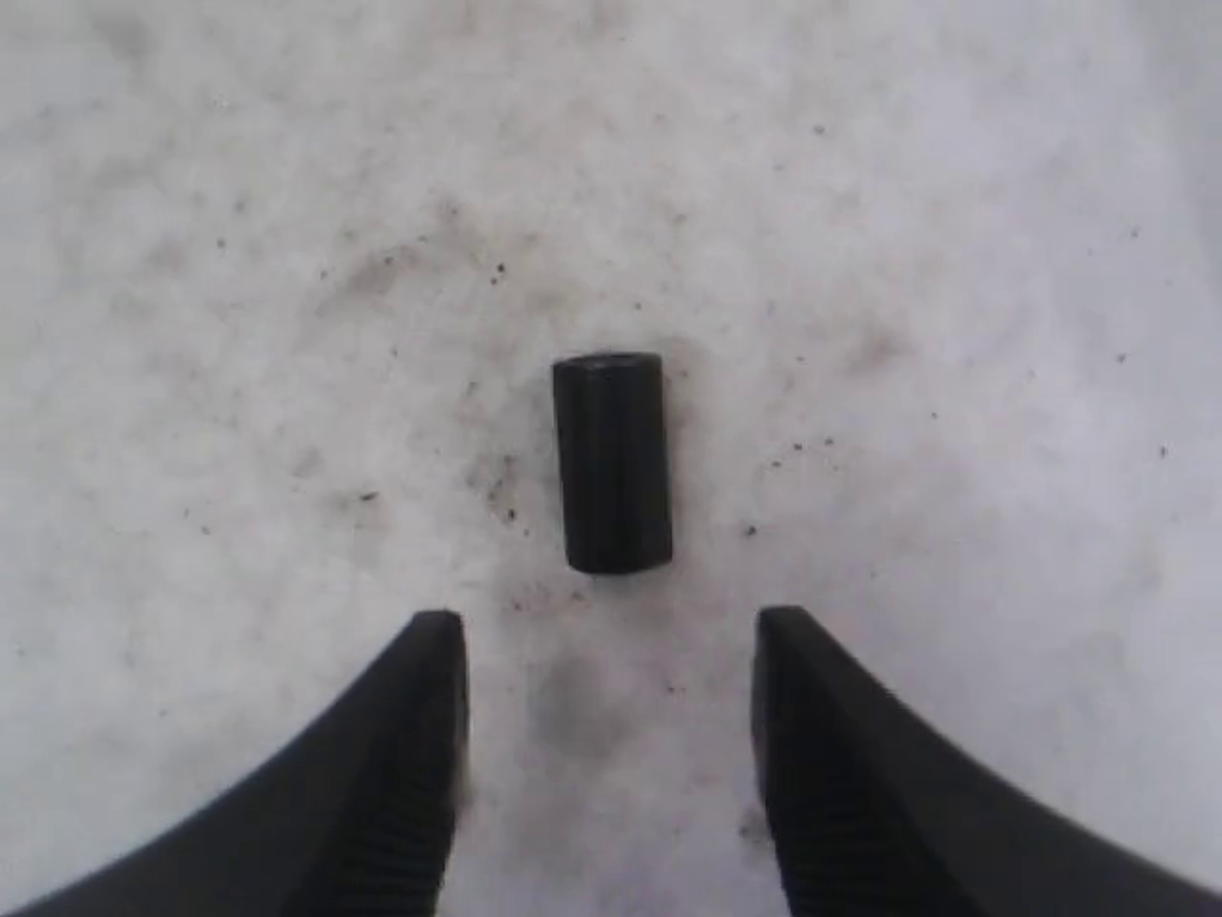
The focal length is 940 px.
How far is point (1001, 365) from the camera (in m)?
0.166
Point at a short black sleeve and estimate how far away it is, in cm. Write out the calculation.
Location: (613, 465)
Edge pixels: (559, 467), (668, 459)
Span in the image = √((668 - 559)² + (467 - 459)²) = 109 px
Physical span ≈ 1.8 cm
Depth = focal length × physical span / span in the image = 940 × 1.8 / 109 = 15.5 cm
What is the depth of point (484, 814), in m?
0.166
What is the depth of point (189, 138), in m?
0.147
